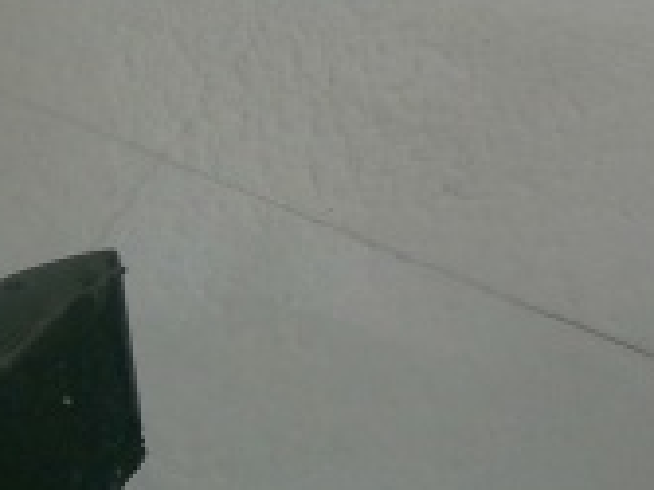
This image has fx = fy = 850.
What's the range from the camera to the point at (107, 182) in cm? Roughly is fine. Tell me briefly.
Looks like 17 centimetres.
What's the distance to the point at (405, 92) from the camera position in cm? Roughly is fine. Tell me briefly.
Roughly 16 centimetres from the viewpoint.
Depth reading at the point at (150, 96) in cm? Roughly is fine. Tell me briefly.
Its depth is about 18 centimetres.
